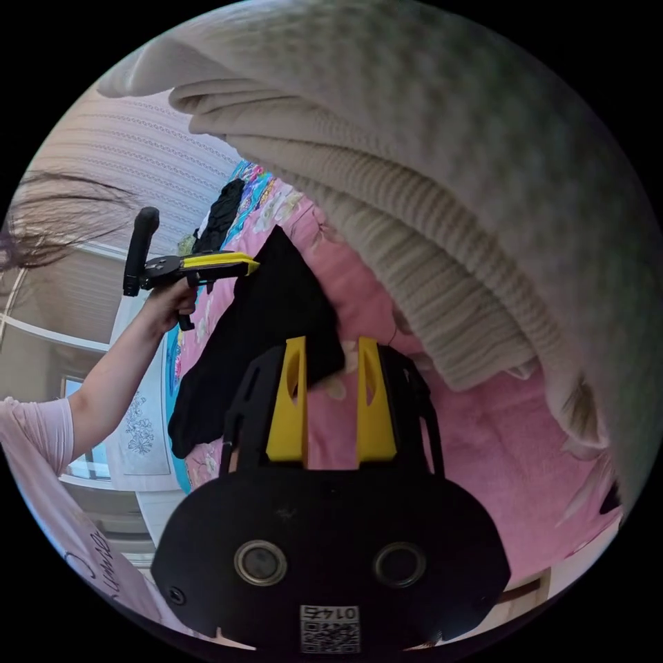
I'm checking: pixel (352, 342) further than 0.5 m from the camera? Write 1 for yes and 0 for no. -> 0
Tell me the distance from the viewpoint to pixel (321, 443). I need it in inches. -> 8.7 in
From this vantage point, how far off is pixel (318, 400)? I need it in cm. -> 23.4 cm
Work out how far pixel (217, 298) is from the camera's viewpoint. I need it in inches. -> 22.1 in
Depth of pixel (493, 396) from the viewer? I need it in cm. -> 12.3 cm
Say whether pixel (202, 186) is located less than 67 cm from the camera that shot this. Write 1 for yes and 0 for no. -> 0
